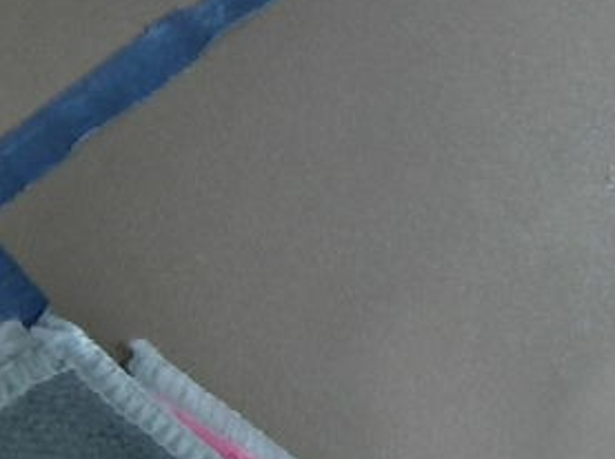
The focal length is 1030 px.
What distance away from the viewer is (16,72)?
0.655ft

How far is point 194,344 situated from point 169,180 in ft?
0.105

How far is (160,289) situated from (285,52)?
53 mm

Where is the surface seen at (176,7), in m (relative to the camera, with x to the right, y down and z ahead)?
(-0.025, -0.043, 0.207)

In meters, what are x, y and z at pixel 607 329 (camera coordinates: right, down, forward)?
(0.066, 0.022, 0.223)

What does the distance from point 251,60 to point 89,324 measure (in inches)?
2.35

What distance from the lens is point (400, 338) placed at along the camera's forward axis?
213 millimetres

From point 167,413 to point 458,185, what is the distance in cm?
7.5

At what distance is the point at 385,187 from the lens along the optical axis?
0.702 feet

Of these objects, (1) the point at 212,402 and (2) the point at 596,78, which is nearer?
(1) the point at 212,402

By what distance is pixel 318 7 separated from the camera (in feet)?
0.699

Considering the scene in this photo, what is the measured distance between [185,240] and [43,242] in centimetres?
2.5

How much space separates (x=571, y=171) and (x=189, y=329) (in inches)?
3.49

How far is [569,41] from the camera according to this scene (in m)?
0.225

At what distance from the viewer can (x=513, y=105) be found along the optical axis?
221mm

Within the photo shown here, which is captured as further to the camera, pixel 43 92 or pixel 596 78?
pixel 596 78

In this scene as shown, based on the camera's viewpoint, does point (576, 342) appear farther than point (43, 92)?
Yes

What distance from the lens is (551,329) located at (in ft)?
0.723

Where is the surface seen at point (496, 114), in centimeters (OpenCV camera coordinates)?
(4.1, -2.5, 22.0)

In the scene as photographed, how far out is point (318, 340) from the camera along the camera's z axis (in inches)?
8.24

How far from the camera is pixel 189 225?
205 millimetres
